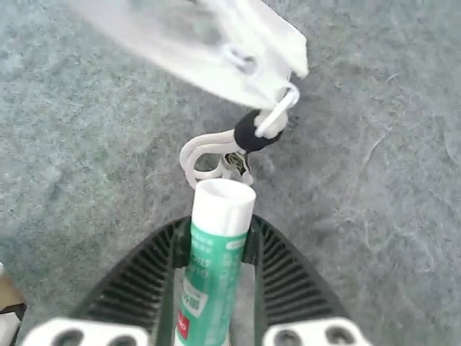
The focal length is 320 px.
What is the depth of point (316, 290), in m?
0.091
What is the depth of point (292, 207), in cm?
24.7
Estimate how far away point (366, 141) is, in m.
0.263
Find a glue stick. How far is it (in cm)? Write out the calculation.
Location: (223, 201)
Edges: (189, 260), (239, 268)
Span in the image = sqrt((239 - 189)^2 + (268 - 260)^2) = 51 px
Real span: about 1.9 cm
Distance from the camera = focal length * real span / span in the image = 320 * 1.9 / 51 = 11.9 cm
